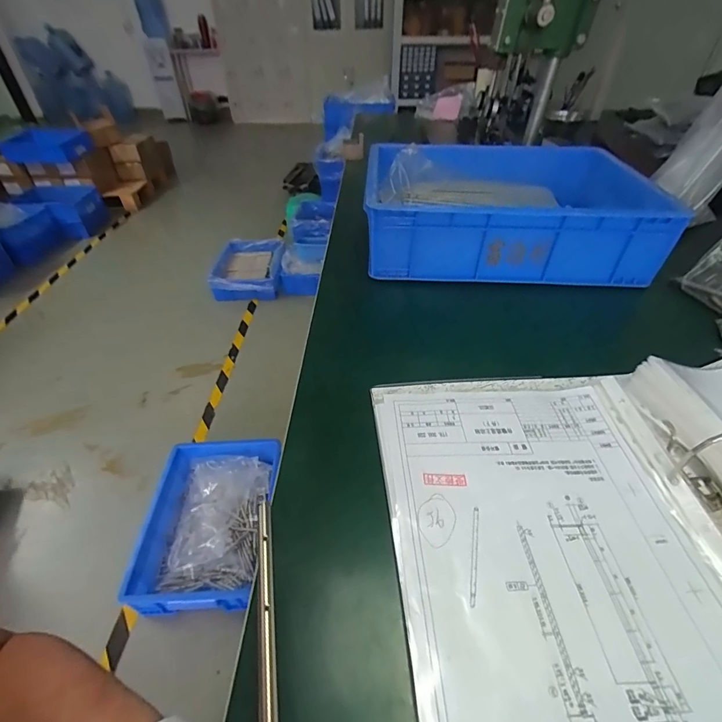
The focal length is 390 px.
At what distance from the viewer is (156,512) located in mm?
1019

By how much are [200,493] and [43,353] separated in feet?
3.186

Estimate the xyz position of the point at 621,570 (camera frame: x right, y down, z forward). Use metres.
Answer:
(0.182, 0.147, 0.275)

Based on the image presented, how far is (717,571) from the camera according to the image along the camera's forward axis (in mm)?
270

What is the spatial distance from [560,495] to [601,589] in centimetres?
6.9

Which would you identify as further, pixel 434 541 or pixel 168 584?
pixel 168 584

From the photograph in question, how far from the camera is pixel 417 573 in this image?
0.883 feet

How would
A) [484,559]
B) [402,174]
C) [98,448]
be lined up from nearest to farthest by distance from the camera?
[484,559]
[402,174]
[98,448]

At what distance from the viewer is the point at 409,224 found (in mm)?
505

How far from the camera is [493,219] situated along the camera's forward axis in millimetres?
497

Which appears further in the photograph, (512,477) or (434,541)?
(512,477)

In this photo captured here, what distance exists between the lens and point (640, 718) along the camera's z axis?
218 mm

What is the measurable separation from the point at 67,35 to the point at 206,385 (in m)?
1.729

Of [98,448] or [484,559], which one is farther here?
[98,448]

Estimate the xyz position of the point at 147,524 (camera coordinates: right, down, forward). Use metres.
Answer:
(-0.498, 0.383, 0.920)

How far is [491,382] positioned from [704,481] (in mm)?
188

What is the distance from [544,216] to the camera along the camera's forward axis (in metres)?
0.492

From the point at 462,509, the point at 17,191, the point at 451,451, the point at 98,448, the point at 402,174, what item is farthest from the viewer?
the point at 17,191

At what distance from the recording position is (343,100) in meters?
1.861

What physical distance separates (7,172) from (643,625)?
223.4cm

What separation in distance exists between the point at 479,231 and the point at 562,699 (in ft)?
1.515

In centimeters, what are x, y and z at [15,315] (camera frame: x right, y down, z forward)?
(-124.7, -16.5, 142.3)

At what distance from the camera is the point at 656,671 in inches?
9.19
